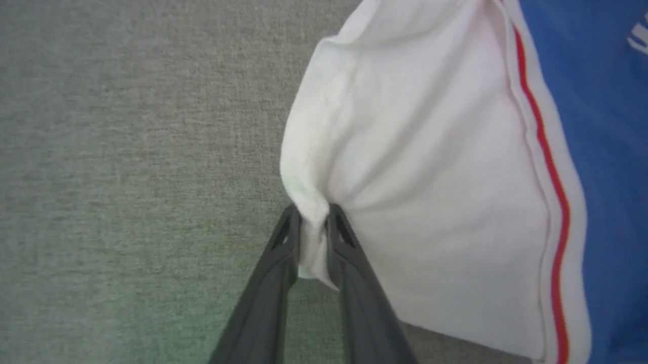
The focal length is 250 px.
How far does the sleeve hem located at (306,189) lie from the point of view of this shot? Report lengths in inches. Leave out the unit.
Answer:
3.7
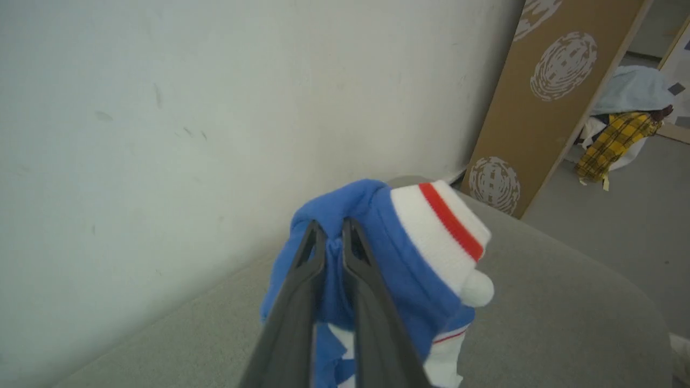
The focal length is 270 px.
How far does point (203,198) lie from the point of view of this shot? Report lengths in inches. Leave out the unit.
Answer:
16.9
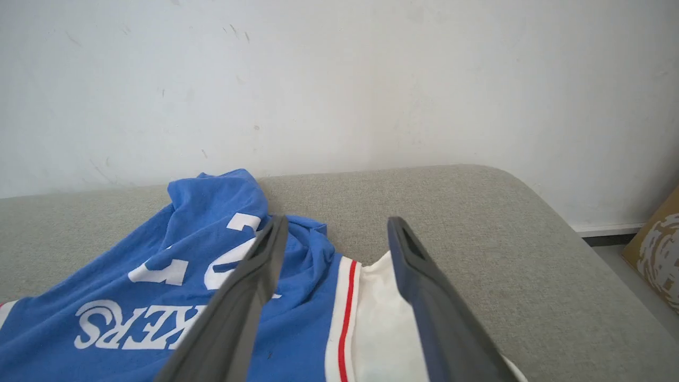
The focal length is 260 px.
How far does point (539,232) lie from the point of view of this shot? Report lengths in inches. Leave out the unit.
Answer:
12.0
